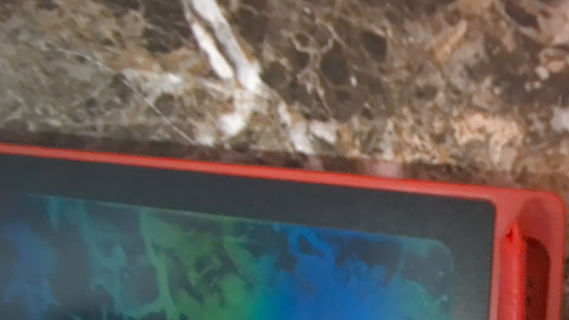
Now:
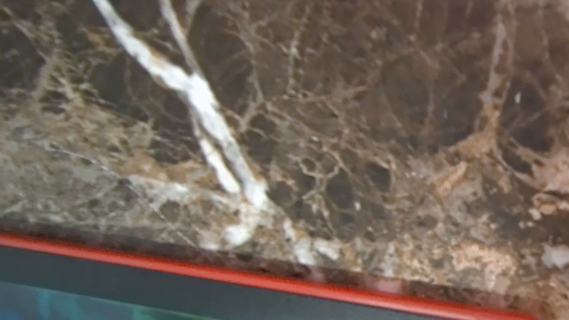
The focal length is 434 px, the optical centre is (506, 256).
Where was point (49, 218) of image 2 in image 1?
[48, 123]
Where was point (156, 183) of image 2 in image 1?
[150, 75]
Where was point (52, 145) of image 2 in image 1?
[47, 44]
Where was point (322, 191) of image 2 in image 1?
[316, 68]
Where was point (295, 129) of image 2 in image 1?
[287, 2]
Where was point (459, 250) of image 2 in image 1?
[462, 121]
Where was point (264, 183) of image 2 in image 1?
[257, 65]
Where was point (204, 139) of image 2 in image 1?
[195, 22]
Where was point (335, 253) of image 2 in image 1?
[332, 135]
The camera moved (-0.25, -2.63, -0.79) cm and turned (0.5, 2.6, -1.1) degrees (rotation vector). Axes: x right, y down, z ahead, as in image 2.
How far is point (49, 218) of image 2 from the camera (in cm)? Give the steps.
Match in image 1: (48, 123)
Lens distortion: small, but non-square pixels can throw off triangulation
Depth ≈ 12.3 cm
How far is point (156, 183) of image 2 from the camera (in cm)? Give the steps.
Match in image 1: (150, 75)
Lens distortion: small, but non-square pixels can throw off triangulation
Depth ≈ 11.6 cm
